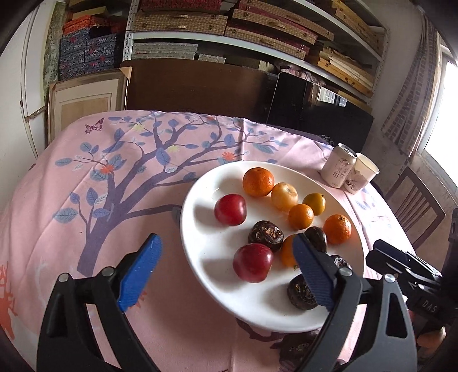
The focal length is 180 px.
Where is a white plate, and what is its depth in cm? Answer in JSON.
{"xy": [210, 244], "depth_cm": 19.0}
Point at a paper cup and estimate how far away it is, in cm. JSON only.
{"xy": [365, 169], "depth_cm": 30.3}
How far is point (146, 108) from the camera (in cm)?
90.2
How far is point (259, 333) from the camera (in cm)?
13.0
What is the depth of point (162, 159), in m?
0.297
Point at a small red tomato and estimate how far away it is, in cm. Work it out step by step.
Position in the image: (231, 207)
Endpoints: (214, 209), (246, 209)
Size in the image = 246 - 214 = 32 px
Physical size ≈ 3.7 cm
Depth = focal length × physical size / size in the image = 180 × 3.7 / 32 = 20.8 cm
